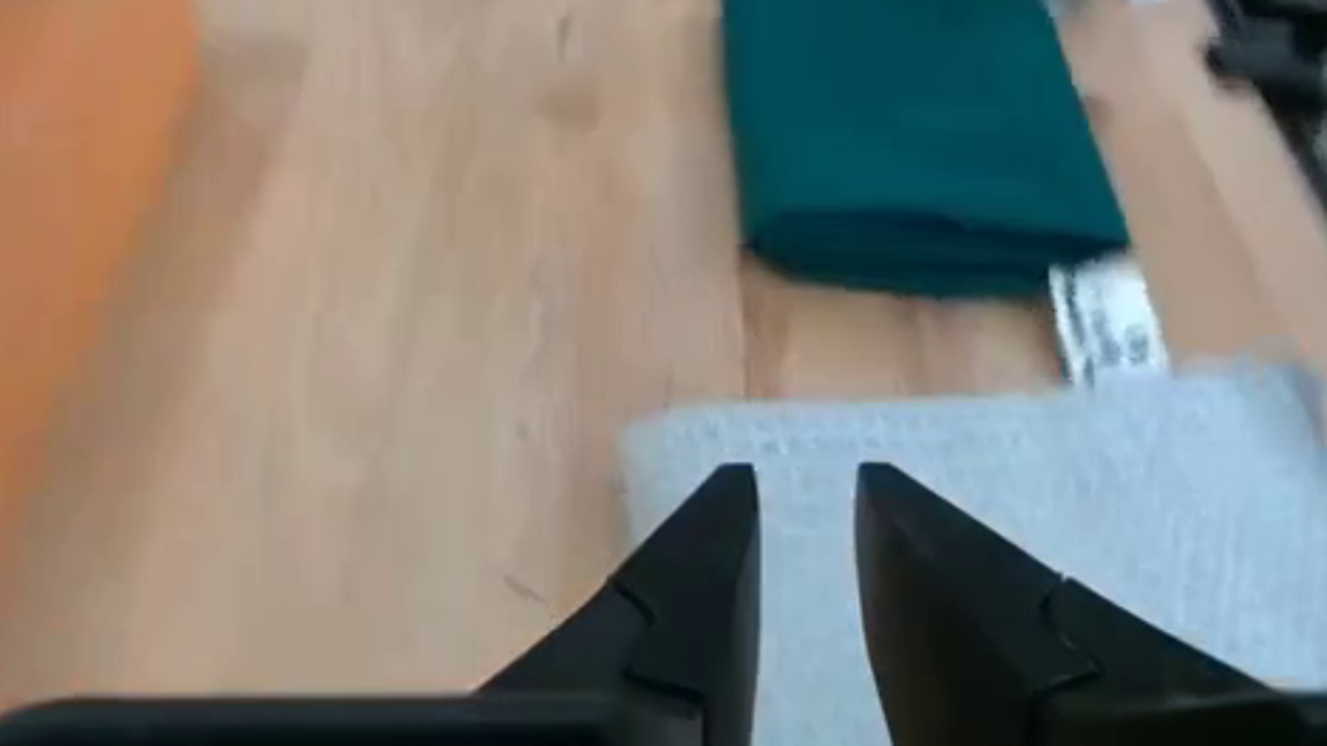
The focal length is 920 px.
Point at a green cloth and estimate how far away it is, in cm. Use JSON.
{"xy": [925, 191], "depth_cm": 26.7}
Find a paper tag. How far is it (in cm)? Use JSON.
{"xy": [1110, 327], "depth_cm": 28.3}
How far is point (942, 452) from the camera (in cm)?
22.6
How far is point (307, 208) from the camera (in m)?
0.254
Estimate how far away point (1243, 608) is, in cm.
21.4
